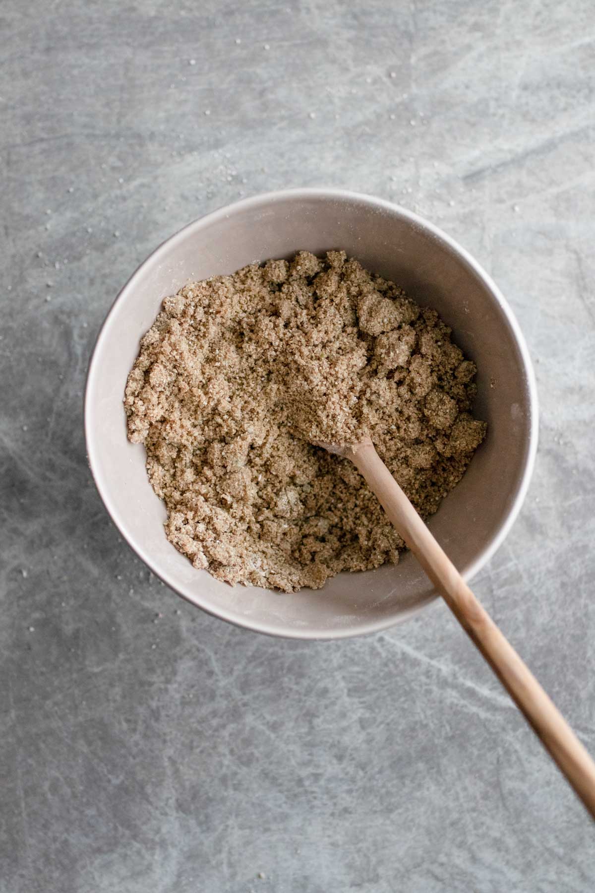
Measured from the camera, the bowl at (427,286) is 597 millimeters away.
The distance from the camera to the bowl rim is 572 millimeters.
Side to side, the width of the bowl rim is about 226 millimeters.
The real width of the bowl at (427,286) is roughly 231 millimeters.
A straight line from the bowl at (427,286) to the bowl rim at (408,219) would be 41 millimeters long.
